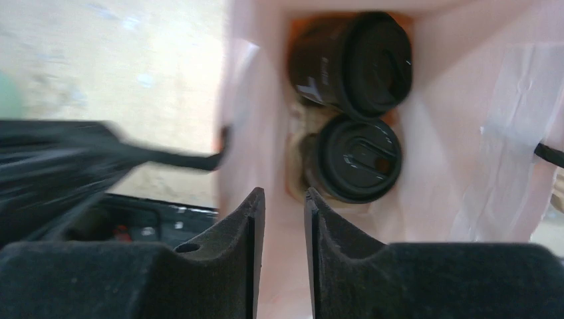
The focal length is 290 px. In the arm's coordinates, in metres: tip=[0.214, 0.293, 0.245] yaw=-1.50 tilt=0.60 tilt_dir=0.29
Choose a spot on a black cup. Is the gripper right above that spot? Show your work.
Black cup: pixel (349, 63)
Spot straight below the gripper: (311, 123)
Offset right in the image ≈ 0.035 m
Offset up in the image ≈ 0.066 m
Image right, in the arm's axes = (cos(yaw), sin(yaw)) = (cos(-1.50), sin(-1.50)) = (0.071, -0.997)
Image up, in the arm's axes = (-sin(yaw), cos(yaw)) = (0.997, 0.071)
Move = offset right × image right + offset up × image up = 0.035 × (0.071, -0.997) + 0.066 × (0.997, 0.071) = (0.068, -0.030) m
Goal = tip + move = (0.214, 0.293) + (0.068, -0.030) = (0.282, 0.263) m
Distance to move = √(0.068² + (-0.030)²) = 0.074 m
Lined up (within 0.02 m)? 0.074 ≥ 0.02, so no
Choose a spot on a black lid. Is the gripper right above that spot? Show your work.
Black lid: pixel (359, 149)
Spot straight below the gripper: (311, 123)
Offset right in the image ≈ 0.050 m
Offset up in the image ≈ -0.009 m
Image right, in the arm's axes = (cos(yaw), sin(yaw)) = (cos(-1.50), sin(-1.50)) = (0.071, -0.997)
Image up, in the arm's axes = (-sin(yaw), cos(yaw)) = (0.997, 0.071)
Move = offset right × image right + offset up × image up = 0.050 × (0.071, -0.997) + (-0.009) × (0.997, 0.071) = (-0.005, -0.050) m
Goal = tip + move = (0.214, 0.293) + (-0.005, -0.050) = (0.209, 0.243) m
Distance to move = √((-0.005)² + (-0.050)²) = 0.050 m
Lined up (within 0.02 m)? 0.050 ≥ 0.02, so no
